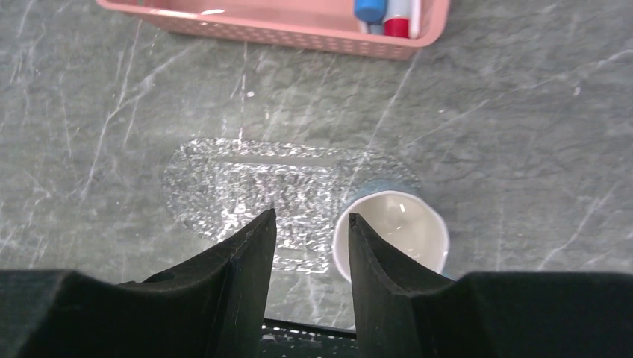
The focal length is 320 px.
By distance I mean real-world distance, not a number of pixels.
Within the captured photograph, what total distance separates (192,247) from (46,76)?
0.266 meters

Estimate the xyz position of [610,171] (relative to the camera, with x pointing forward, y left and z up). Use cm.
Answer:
(31.8, -28.6, 0.6)

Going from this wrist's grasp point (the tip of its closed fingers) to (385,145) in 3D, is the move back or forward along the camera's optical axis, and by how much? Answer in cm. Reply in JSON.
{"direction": "forward", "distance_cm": 19.2}

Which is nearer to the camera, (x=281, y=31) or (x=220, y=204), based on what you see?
(x=281, y=31)

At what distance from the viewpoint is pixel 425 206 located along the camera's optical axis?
0.228m

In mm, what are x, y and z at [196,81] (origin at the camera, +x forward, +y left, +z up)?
(358, 140, 106)

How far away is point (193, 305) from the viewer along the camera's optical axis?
56mm

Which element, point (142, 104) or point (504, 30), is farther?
point (142, 104)

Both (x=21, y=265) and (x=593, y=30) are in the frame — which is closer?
(x=593, y=30)

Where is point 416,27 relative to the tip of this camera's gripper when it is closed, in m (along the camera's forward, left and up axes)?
(0.130, -0.087, 0.149)

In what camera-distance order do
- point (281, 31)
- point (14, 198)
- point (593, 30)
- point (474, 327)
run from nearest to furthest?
point (474, 327) → point (281, 31) → point (593, 30) → point (14, 198)

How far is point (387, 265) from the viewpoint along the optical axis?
83mm

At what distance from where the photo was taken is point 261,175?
360 mm

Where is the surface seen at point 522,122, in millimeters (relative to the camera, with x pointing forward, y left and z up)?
(323, -202, 55)

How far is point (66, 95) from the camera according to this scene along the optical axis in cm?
37.9

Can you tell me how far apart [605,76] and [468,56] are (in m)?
0.130

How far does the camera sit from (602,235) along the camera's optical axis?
1.067 ft

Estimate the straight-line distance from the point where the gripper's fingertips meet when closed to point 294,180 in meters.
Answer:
0.209

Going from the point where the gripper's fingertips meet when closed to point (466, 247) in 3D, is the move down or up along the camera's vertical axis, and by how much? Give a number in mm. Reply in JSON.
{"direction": "down", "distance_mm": 56}

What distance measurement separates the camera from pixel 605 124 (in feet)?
1.031

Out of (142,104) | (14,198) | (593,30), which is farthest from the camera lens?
(14,198)

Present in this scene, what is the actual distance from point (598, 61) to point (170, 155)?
45.4 centimetres

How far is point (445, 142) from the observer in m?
0.334

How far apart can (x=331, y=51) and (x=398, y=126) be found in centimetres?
10.4

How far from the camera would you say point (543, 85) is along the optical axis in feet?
1.041

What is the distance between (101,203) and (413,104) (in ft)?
1.246

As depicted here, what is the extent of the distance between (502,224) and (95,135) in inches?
18.50
